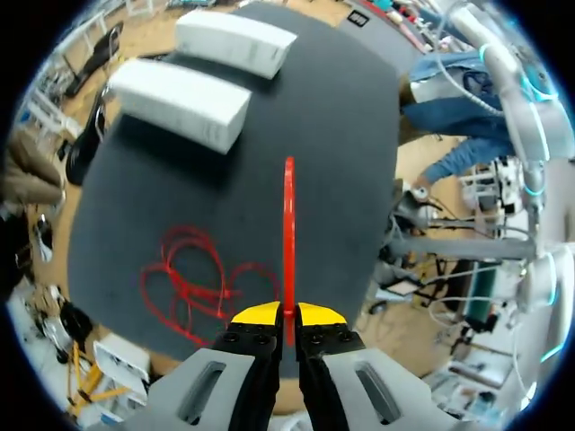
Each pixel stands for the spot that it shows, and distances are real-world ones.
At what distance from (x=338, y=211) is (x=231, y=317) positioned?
29.6cm

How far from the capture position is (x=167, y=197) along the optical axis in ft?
0.897

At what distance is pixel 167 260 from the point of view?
0.268 metres

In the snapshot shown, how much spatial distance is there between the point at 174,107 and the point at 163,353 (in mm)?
439

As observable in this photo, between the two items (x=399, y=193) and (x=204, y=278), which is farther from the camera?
(x=399, y=193)

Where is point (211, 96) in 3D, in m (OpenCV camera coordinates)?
(-0.108, -0.170, 0.199)

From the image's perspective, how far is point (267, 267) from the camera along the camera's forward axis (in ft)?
1.086

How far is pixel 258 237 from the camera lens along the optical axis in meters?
0.328

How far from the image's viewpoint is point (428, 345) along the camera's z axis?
123.6cm

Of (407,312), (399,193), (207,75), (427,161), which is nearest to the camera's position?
(207,75)

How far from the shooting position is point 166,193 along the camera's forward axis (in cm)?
27.3

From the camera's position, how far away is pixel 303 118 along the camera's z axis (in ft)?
1.210

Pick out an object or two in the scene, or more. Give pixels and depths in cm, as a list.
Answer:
- strip (289, 225): 11.0 cm

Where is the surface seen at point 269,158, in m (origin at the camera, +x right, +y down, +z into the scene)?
(-0.042, -0.118, 0.340)

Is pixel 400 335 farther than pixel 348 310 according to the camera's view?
Yes

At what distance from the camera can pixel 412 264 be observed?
1.202 m

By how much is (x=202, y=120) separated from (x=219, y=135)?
0.036m

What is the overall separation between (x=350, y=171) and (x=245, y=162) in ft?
0.755
